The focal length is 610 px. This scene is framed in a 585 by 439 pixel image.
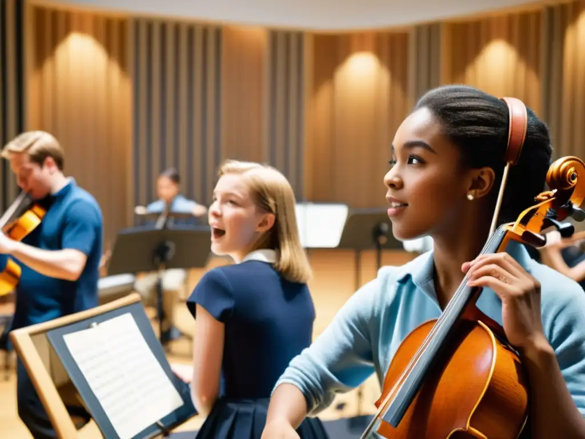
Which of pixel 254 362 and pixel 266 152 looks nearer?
pixel 254 362

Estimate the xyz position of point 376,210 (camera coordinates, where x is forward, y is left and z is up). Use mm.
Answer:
(4637, -640, 68)

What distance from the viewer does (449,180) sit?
0.94 metres

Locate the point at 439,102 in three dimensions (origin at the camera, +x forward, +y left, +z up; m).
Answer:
(0.97, -0.24, 0.19)

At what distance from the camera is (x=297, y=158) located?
9180mm

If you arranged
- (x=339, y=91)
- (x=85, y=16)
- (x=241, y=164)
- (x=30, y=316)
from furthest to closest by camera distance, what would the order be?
(x=339, y=91), (x=85, y=16), (x=30, y=316), (x=241, y=164)

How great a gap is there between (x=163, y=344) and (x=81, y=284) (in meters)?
2.62

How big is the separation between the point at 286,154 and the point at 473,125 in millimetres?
8262

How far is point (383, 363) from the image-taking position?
1.04 m

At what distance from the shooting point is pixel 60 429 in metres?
1.19

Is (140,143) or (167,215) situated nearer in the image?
(167,215)

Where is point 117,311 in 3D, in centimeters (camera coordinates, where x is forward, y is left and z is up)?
(144, 41, -22)

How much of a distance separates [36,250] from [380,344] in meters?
1.78

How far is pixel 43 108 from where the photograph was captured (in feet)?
25.2

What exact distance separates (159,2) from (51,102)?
1868 millimetres

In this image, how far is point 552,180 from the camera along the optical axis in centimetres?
88

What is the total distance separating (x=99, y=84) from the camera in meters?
7.96

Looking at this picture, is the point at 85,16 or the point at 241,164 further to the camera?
the point at 85,16

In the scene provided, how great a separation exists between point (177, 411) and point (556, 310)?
3.08 ft

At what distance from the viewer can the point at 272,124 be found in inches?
355

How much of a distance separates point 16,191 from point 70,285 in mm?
4673

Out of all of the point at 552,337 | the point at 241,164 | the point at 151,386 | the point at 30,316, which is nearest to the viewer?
the point at 552,337

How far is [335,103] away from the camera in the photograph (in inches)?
366
